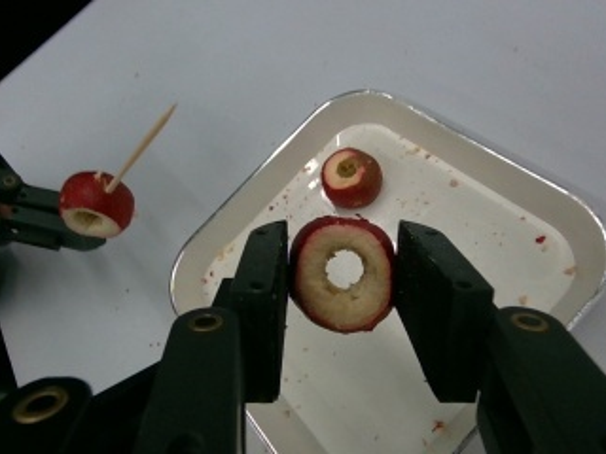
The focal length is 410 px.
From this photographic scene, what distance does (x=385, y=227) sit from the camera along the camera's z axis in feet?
0.636

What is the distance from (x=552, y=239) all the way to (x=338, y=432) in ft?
0.383

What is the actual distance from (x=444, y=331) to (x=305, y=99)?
20.5cm

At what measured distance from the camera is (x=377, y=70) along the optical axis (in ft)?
0.788

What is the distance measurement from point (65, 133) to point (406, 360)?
1.037 feet

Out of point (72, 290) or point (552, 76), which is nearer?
point (552, 76)

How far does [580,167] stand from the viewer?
0.575 feet

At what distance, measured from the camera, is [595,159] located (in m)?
0.174

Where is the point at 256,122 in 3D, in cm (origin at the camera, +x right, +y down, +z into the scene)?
(-2.9, -6.6, 25.9)

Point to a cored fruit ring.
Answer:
[343, 303]

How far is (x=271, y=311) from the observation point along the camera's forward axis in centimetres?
7.2

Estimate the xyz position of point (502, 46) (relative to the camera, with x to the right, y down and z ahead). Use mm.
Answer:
(106, -96, 215)

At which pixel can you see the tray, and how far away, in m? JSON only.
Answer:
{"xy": [589, 235], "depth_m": 0.150}

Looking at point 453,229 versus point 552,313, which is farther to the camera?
point 453,229

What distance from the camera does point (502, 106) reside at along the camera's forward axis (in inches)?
7.90

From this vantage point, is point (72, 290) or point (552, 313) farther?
point (72, 290)

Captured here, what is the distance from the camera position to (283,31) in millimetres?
287

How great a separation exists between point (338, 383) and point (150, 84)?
10.44 inches

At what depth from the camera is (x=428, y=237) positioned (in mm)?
90
